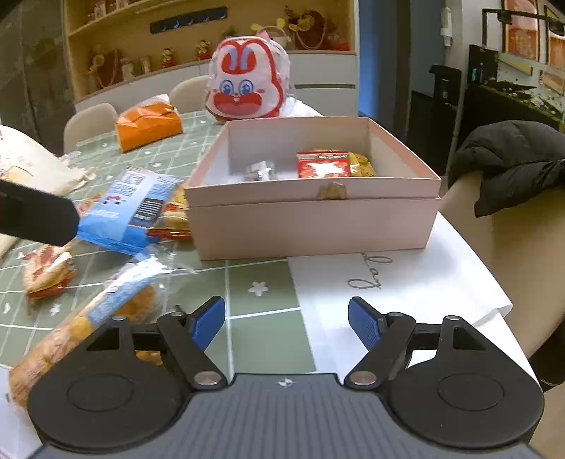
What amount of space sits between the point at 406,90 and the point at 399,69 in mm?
281

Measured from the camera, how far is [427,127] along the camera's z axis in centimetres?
182.1

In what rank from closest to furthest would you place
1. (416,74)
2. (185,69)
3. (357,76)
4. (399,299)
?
(399,299) < (185,69) < (357,76) < (416,74)

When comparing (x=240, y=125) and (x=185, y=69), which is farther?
(x=185, y=69)

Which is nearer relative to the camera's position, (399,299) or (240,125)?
(399,299)

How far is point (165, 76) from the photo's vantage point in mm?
1109

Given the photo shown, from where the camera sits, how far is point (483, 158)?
1.330ft

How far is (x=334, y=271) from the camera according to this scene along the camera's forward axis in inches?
7.90

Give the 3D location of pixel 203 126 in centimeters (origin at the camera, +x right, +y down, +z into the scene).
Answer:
(-19.3, -26.7, 56.9)

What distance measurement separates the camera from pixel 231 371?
5.51 inches

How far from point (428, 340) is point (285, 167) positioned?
30.8 cm

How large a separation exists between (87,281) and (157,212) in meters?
0.102

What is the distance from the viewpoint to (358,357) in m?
0.144

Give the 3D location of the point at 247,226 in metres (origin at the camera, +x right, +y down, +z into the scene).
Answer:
(-0.028, -0.009, 0.195)

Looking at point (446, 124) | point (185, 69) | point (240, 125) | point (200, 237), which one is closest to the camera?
point (200, 237)

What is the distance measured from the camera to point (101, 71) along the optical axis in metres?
1.123

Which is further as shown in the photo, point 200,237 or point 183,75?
point 183,75

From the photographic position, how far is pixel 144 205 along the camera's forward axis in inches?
9.80

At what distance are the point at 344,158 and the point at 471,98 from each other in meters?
2.083

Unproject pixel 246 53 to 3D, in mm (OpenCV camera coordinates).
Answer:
(-84, -402, 464)

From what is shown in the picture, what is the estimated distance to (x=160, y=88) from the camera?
1141 mm

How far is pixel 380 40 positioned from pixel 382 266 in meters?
3.241

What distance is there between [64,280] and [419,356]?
0.983 feet
